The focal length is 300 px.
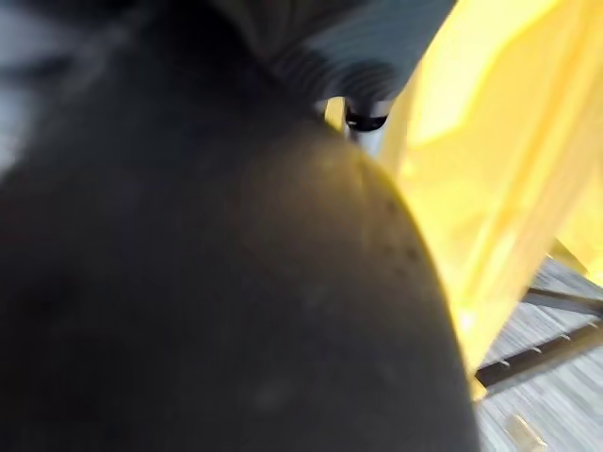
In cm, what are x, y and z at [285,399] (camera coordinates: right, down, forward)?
(0.0, 2.2, 4.0)

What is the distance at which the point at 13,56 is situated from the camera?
0.045 meters

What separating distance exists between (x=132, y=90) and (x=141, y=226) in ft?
0.083

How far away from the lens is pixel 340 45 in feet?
0.210

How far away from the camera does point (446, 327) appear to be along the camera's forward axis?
5.9 centimetres

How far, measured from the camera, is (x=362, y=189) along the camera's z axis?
0.064 m

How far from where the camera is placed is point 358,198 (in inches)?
2.47

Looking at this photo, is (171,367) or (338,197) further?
(338,197)

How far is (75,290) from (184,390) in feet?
0.063

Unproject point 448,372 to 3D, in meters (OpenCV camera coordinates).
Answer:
(0.029, 0.024, 0.054)

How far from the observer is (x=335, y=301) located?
0.165 feet

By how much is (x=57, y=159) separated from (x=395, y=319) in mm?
61

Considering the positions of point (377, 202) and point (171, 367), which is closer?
point (171, 367)

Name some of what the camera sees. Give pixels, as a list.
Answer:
- yellow shelf (491,188)

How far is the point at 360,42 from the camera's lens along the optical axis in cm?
6.4

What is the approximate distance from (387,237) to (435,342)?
0.022 meters

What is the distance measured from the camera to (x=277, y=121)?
0.061 metres

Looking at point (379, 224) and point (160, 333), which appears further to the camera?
point (379, 224)
